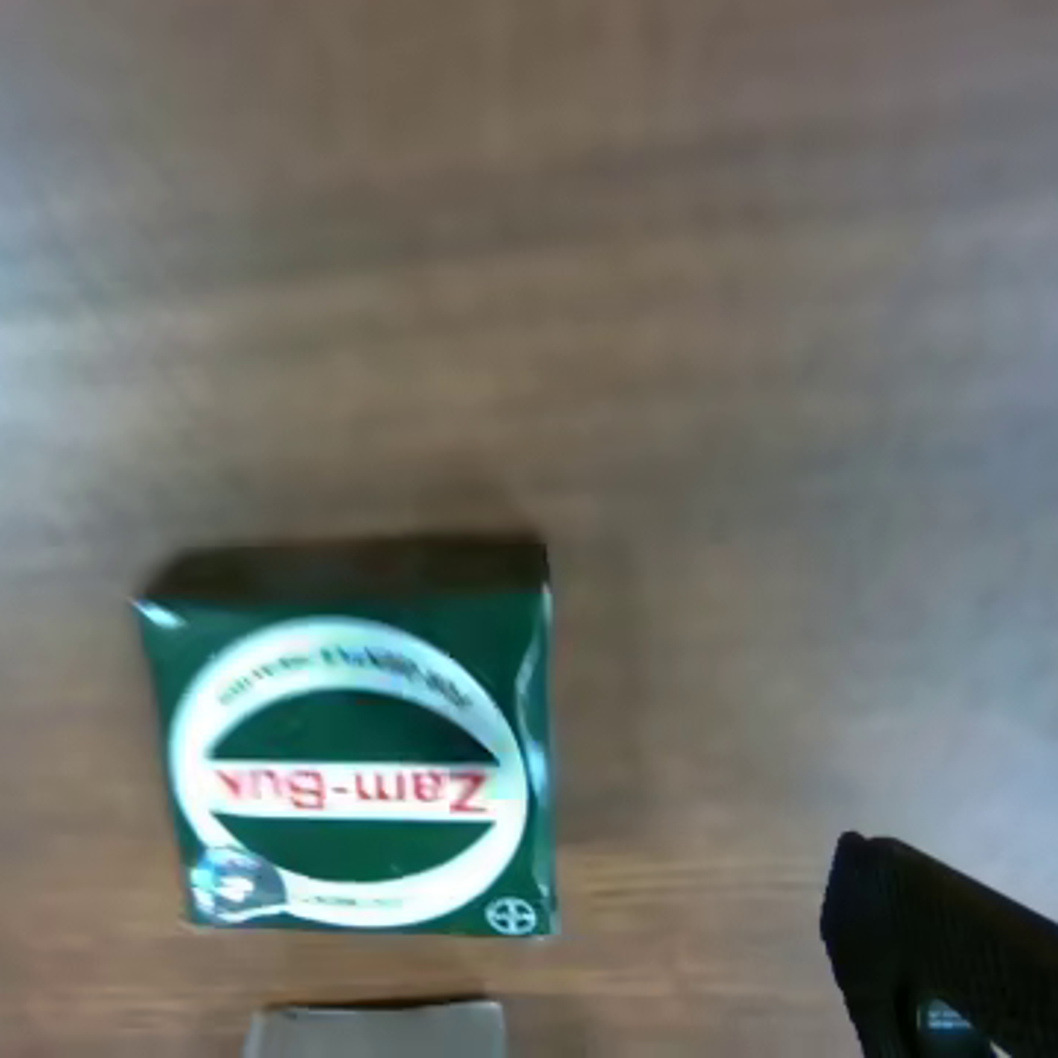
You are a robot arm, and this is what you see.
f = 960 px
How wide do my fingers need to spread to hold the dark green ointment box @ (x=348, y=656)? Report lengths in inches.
Somewhere near 2.4 in.
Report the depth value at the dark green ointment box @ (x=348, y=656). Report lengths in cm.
Its depth is about 14.5 cm.
